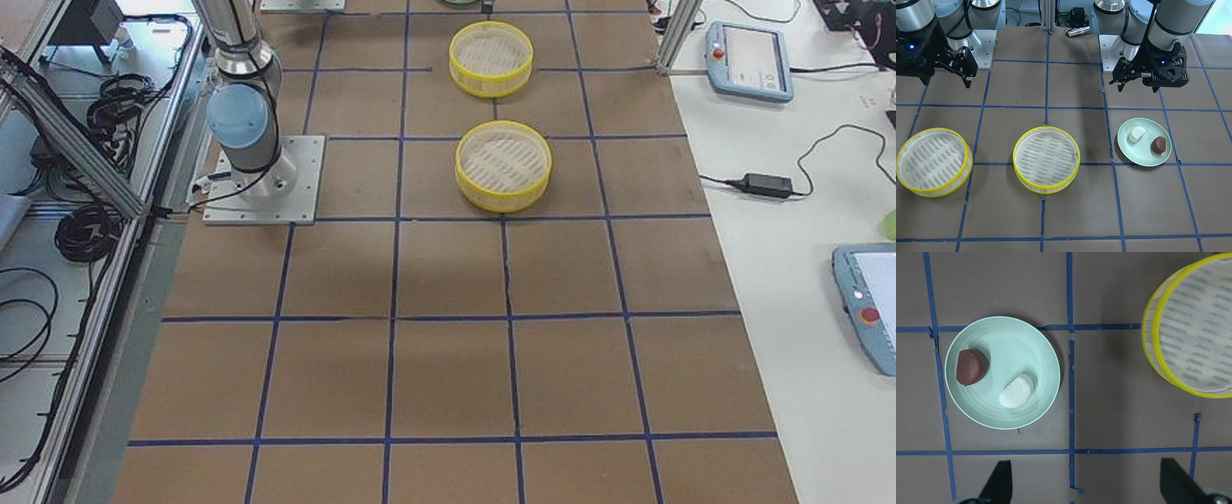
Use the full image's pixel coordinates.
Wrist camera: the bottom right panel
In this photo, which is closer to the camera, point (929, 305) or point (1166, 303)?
point (1166, 303)

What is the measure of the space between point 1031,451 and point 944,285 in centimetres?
33.8

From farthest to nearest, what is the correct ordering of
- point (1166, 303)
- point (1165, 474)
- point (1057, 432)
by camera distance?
1. point (1057, 432)
2. point (1166, 303)
3. point (1165, 474)

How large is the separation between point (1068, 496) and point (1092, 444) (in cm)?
12.3

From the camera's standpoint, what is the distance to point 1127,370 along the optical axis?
444mm

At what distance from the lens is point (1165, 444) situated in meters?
0.474

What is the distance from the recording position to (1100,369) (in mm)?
445

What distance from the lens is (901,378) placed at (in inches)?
17.63

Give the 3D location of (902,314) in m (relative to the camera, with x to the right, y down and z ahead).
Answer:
(-0.287, -0.114, 0.426)

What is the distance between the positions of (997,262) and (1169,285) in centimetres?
27.9

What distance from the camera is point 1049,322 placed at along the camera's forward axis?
1.406 feet

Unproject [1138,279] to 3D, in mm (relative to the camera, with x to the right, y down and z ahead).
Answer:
(124, -168, 413)

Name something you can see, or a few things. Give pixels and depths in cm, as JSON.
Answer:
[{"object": "brown bun", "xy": [971, 367], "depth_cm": 40.4}, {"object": "plate", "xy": [1017, 341], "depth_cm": 43.1}, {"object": "white bun", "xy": [1017, 390], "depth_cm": 41.0}]

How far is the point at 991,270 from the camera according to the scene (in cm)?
41.2

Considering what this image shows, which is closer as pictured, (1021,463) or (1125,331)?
(1125,331)

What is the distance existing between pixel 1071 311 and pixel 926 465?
414mm

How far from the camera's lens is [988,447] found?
47.6cm

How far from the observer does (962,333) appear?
0.407m
